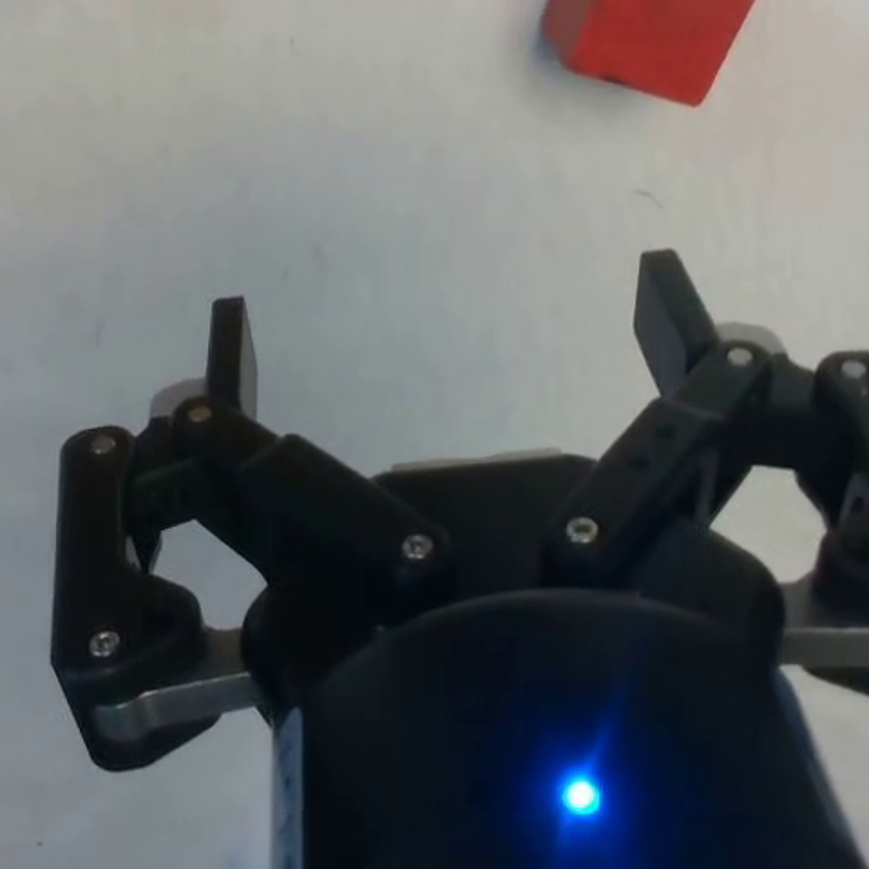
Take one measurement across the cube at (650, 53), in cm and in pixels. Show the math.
Real size ~ 5.3 cm
Edge pixels: (554, 53), (726, 53)
Size in pixels = 726 - 554 = 172 px
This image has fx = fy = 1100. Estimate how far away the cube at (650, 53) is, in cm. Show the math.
Depth = focal length * real size / size in pixels = 1100 * 5.3 / 172 = 33.9 cm
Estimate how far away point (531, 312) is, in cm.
47.0
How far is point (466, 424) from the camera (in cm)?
50.6
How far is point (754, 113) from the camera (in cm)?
41.8
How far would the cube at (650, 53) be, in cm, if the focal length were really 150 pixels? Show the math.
Depth = focal length * real size / size in pixels = 150 * 5.3 / 172 = 4.6 cm
